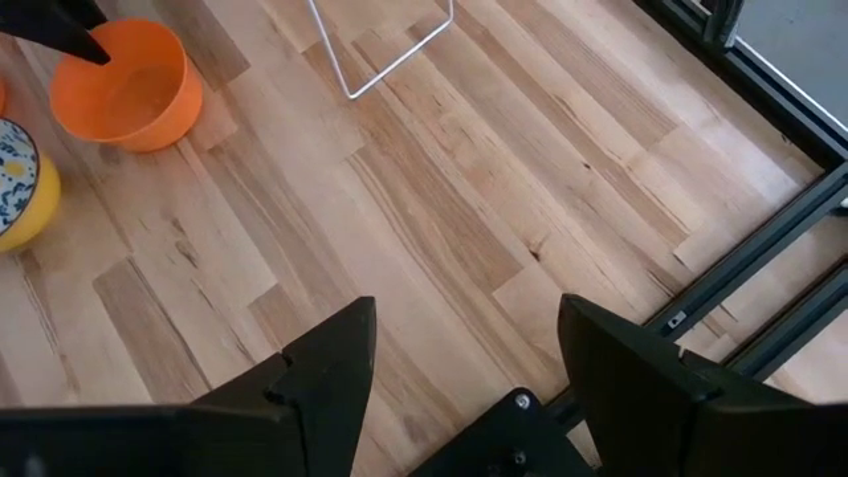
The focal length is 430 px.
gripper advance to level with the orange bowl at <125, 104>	320 mm
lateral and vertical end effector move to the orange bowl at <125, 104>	298 mm left / 35 mm up
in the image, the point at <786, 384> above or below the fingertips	below
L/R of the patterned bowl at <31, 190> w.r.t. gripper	left
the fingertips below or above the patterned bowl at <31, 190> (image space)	below
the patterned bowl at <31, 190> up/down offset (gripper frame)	27 mm down
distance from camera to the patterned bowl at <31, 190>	340 mm
